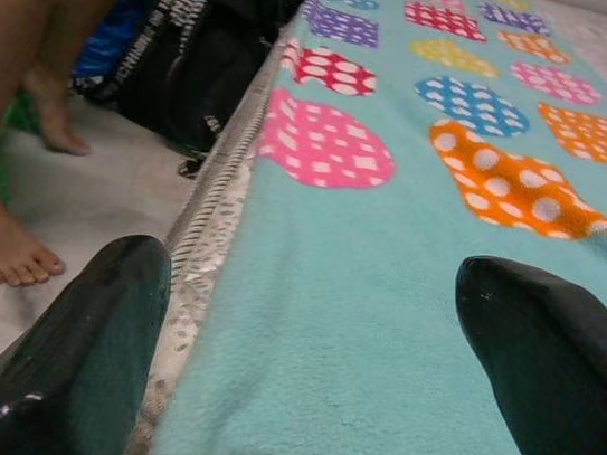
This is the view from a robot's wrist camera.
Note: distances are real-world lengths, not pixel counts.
(1) The spot at pixel (x=556, y=451) from the spot at pixel (x=321, y=348), distance?
Solution: 14.3 centimeters
(2) For this photo, is the spot at pixel (x=321, y=348) or the spot at pixel (x=125, y=305) closer to the camera?
Solution: The spot at pixel (x=125, y=305)
(3) which is nearer, the spot at pixel (x=510, y=372) or the spot at pixel (x=397, y=172)
Solution: The spot at pixel (x=510, y=372)
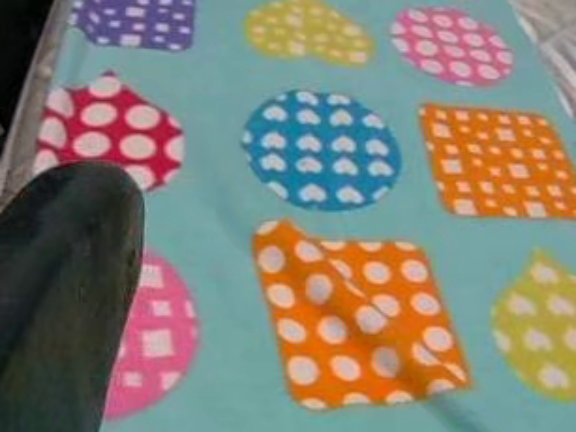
(4) The spot at pixel (x=291, y=89) from the spot at pixel (x=113, y=57), distance?
Solution: 15.2 centimeters
(5) For this photo, is the spot at pixel (x=291, y=89) or the spot at pixel (x=507, y=38) closer to the camera?
Solution: The spot at pixel (x=291, y=89)
(6) which is nearer, the spot at pixel (x=60, y=218) or the spot at pixel (x=113, y=57)
Solution: The spot at pixel (x=60, y=218)
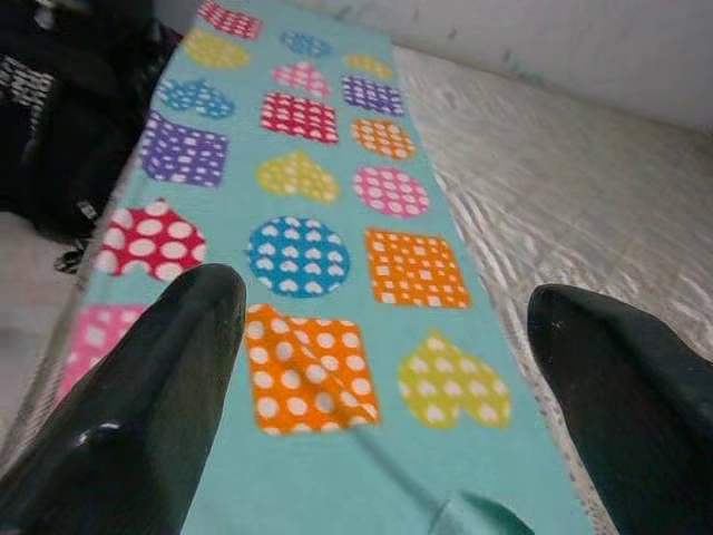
(7) The spot at pixel (x=265, y=381) from the spot at pixel (x=584, y=260), distance?
Solution: 57.8 centimeters
(8) For this photo, is the spot at pixel (x=672, y=225) or the spot at pixel (x=392, y=317) closer to the camera?
Solution: The spot at pixel (x=392, y=317)
(9) which is nearer, the spot at pixel (x=584, y=260) or the spot at pixel (x=100, y=159)
Solution: The spot at pixel (x=584, y=260)
